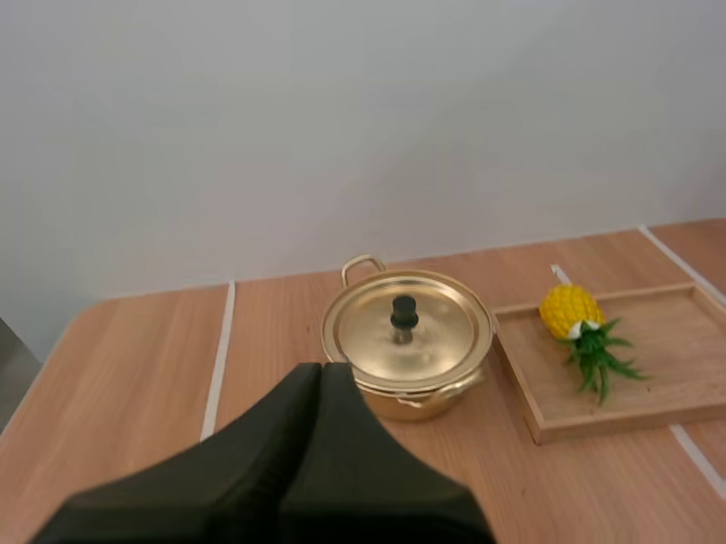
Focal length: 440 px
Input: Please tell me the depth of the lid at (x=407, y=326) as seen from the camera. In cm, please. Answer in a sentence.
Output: The camera is separated from the lid at (x=407, y=326) by 43.2 centimeters.
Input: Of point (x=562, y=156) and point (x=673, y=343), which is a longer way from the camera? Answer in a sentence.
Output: In this photo, of point (x=562, y=156) and point (x=673, y=343), the more distant one is point (x=562, y=156).
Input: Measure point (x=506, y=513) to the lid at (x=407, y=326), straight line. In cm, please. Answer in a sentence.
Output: The real-world distance between point (x=506, y=513) and the lid at (x=407, y=326) is approximately 18.0 centimeters.
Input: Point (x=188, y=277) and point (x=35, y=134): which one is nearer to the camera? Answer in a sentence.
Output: Between point (x=188, y=277) and point (x=35, y=134), the lens is nearest to point (x=35, y=134).
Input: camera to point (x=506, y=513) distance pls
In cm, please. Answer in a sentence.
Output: Point (x=506, y=513) is at a depth of 36.2 centimeters.
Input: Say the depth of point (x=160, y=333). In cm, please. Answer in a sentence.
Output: The camera sees point (x=160, y=333) at a depth of 56.4 centimeters.
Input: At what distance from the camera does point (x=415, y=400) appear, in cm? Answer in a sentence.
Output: The estimated depth of point (x=415, y=400) from the camera is 38.5 centimeters.
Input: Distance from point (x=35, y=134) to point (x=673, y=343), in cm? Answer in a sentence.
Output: The real-world distance between point (x=673, y=343) and point (x=35, y=134) is approximately 73.2 centimeters.
